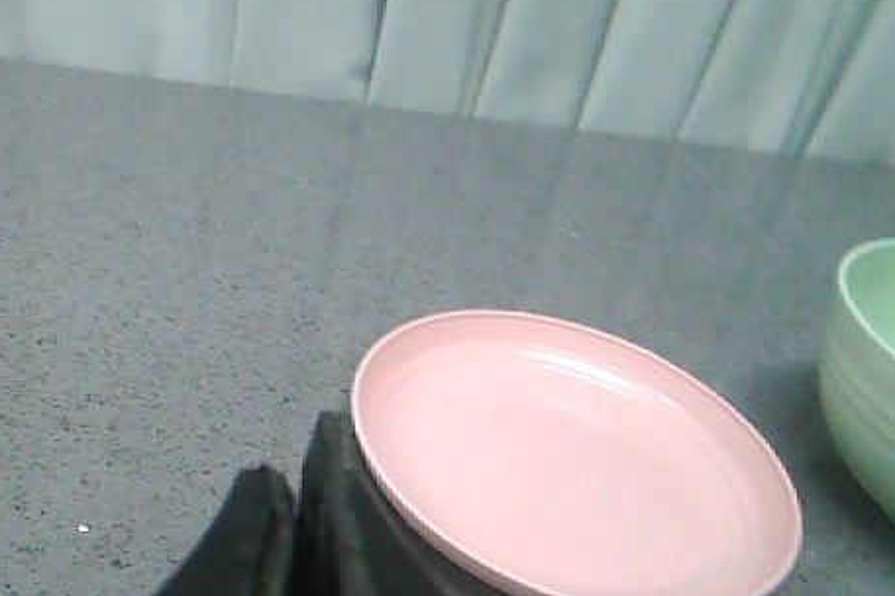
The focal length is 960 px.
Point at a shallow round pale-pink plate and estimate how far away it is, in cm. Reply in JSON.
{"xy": [576, 459], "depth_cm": 45.4}
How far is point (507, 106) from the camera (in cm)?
82.9
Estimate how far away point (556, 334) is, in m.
0.510
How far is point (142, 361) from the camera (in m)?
0.471
